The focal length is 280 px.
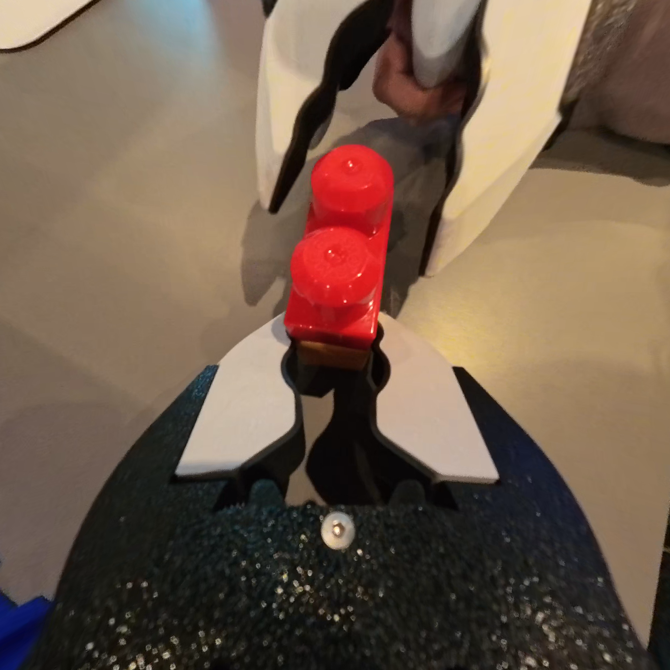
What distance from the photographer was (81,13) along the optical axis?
0.826ft

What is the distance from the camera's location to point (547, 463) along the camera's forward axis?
0.065 meters

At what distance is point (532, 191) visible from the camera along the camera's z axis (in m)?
0.182

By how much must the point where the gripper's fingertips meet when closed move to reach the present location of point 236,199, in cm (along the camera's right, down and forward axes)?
(-6.5, -7.9, 3.9)

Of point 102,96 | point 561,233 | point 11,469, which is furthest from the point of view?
point 102,96

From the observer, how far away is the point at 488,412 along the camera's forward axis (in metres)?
0.078

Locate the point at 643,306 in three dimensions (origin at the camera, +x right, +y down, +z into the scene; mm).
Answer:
(171, -16, 156)

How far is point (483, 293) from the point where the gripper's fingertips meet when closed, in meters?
0.087

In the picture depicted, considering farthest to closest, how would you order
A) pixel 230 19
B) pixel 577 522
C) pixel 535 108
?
pixel 230 19 → pixel 535 108 → pixel 577 522

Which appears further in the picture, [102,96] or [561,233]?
[102,96]

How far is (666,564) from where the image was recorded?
161 millimetres

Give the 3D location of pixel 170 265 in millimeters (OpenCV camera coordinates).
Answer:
(-98, -41, 168)

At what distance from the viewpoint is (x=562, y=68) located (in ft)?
0.256

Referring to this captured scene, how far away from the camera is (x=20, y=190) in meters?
0.187

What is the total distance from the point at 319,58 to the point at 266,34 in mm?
19

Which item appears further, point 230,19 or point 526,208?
point 230,19

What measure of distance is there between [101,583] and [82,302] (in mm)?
167

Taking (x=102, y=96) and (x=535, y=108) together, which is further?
(x=102, y=96)

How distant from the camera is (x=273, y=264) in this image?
167 mm

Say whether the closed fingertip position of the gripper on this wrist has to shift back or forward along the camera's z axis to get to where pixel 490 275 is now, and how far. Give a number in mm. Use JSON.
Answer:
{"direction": "forward", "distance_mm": 19}

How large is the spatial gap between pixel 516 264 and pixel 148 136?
0.264 m

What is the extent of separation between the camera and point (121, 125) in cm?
20.6

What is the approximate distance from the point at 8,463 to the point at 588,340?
0.972ft

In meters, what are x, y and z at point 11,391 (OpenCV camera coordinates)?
(-0.166, 0.029, 0.145)

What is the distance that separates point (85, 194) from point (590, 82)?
0.323 meters

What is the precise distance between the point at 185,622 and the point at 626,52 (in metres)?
0.279

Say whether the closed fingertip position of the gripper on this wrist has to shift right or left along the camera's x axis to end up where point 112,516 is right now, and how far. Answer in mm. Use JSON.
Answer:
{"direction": "left", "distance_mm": 43}
